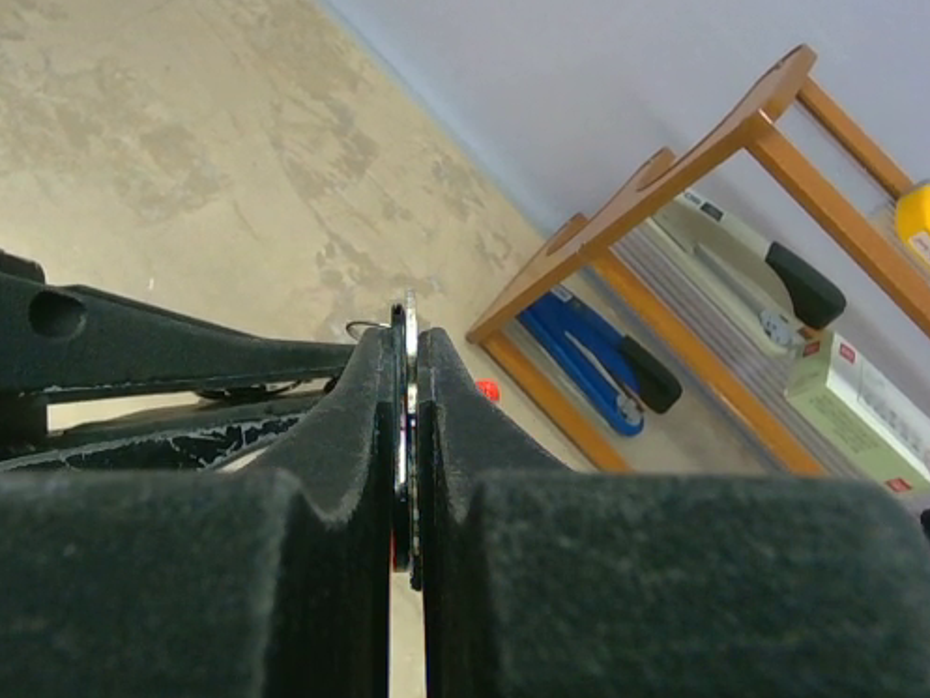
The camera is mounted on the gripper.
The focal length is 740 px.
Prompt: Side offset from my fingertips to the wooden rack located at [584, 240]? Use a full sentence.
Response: Measured sideways from the fingers, the position of the wooden rack located at [584, 240] is 11.7 cm to the right.

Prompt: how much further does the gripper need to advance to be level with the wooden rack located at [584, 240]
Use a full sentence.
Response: Along the tool axis, the wooden rack located at [584, 240] sits beyond the tool tip by 24.0 cm.

